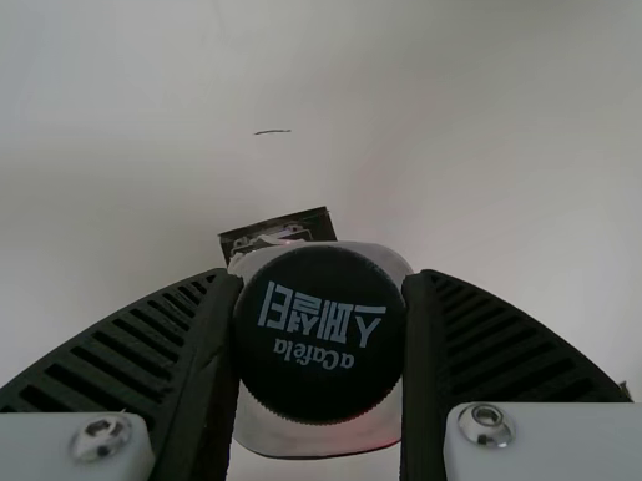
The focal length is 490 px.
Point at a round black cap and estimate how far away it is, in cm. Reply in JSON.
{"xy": [319, 313], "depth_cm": 10.8}
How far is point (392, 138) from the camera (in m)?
0.34
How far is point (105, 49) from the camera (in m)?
0.30
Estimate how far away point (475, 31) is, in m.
0.37
